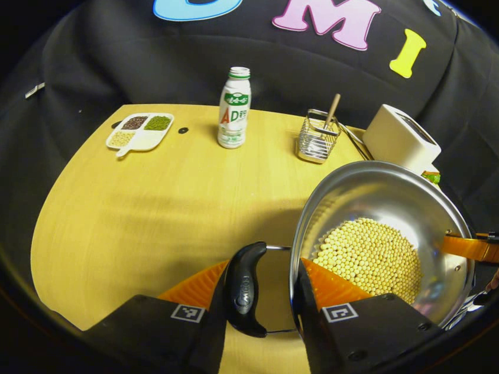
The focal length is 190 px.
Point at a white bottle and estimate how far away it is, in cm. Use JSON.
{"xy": [233, 109], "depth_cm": 34.5}
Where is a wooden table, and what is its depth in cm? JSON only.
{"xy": [151, 213], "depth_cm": 27.3}
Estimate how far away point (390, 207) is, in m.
0.22
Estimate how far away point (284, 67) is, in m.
0.54
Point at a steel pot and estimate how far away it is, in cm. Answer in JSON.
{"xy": [389, 196], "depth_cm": 21.2}
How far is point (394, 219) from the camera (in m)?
0.22
